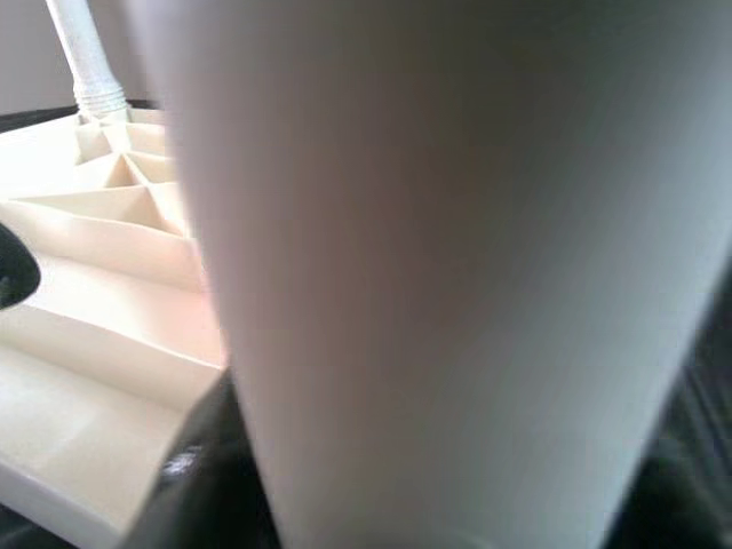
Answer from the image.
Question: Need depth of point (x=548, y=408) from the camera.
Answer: 2.4 inches

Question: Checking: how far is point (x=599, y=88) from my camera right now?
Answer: 1.8 inches

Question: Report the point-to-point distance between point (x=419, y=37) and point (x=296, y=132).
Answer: 0.7 inches

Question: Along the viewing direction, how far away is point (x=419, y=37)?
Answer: 1.8 inches

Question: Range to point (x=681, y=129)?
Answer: 1.9 inches

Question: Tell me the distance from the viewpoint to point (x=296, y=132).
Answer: 2.1 inches

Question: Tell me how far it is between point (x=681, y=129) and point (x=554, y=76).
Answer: 0.6 inches

